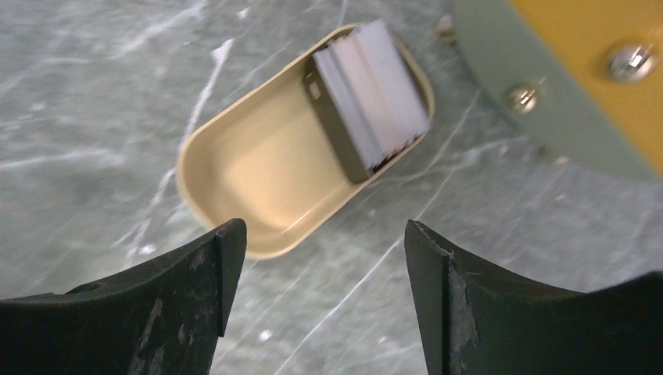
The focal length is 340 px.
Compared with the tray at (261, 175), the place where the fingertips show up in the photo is lower.
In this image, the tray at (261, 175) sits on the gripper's left.
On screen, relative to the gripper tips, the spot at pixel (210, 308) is lower.
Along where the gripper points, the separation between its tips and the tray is 9.9 cm.
